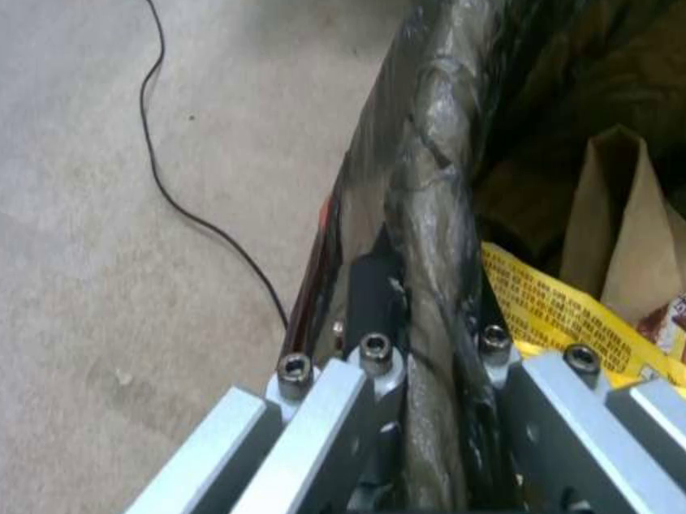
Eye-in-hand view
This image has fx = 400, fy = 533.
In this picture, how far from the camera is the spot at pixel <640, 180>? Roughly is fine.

I'd say 22 cm.

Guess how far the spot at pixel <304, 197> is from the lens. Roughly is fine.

Close to 64 cm.

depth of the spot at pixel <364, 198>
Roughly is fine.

17 cm, roughly.

